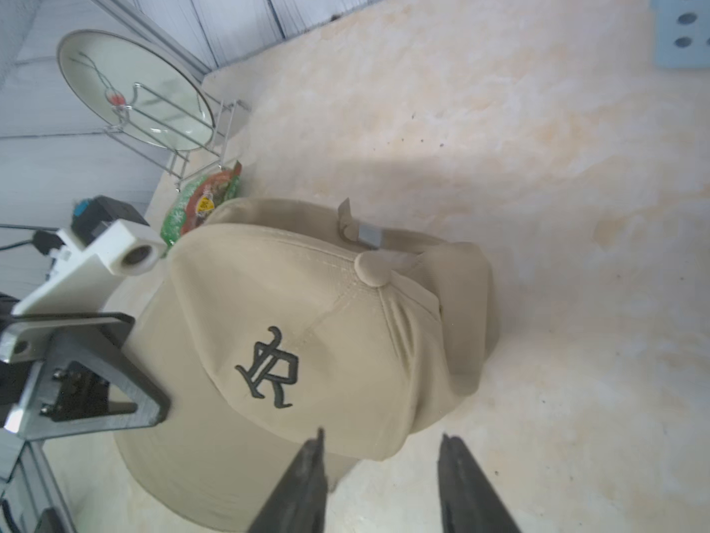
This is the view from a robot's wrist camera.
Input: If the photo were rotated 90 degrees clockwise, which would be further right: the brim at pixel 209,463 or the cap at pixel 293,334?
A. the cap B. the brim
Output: A
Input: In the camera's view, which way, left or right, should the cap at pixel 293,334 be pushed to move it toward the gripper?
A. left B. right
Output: B
